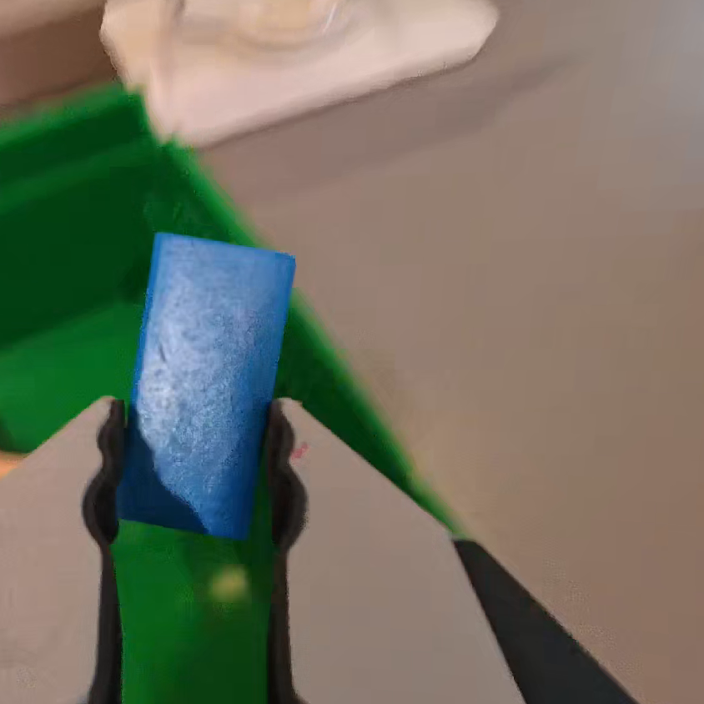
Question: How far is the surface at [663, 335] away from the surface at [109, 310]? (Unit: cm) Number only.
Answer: 26.8

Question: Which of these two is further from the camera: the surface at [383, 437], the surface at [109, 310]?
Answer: surface at [109, 310]

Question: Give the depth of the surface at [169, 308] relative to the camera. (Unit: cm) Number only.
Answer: 13.7

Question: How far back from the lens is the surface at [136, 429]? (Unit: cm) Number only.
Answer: 13.7

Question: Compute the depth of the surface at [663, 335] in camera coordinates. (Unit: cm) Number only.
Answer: 36.4

